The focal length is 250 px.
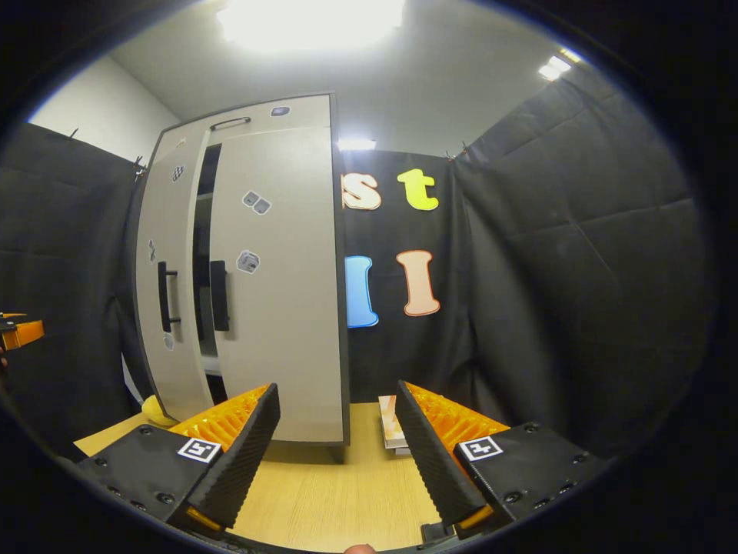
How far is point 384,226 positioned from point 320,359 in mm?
786

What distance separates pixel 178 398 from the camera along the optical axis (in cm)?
37.9

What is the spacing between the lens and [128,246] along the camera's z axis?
30.13 inches

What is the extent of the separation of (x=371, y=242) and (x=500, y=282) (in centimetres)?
58.2

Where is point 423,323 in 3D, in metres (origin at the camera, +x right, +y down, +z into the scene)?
(0.246, 0.229, 1.041)

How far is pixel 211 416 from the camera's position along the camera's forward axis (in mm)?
83

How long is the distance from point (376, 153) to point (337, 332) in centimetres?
113.3

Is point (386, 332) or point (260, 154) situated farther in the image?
point (386, 332)

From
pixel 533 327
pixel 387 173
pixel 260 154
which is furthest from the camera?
pixel 387 173

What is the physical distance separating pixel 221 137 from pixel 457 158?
1.197m

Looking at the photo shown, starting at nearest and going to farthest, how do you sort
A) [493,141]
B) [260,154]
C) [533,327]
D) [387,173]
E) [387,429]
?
1. [260,154]
2. [387,429]
3. [533,327]
4. [493,141]
5. [387,173]

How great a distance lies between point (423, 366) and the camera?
1.022m

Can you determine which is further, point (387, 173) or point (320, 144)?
point (387, 173)

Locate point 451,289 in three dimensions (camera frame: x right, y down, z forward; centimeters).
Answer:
(39.3, 6.6, 110.9)

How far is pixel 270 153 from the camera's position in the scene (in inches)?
16.15

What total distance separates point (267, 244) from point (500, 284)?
897 millimetres

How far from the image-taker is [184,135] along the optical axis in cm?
41.1

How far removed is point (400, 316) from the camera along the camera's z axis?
3.312 feet

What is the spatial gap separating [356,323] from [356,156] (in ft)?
3.039

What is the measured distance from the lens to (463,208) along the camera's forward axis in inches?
46.11

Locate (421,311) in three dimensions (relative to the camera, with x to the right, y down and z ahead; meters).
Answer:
(0.233, 0.167, 1.041)

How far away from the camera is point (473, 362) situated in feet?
3.346

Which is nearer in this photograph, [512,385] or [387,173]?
[512,385]
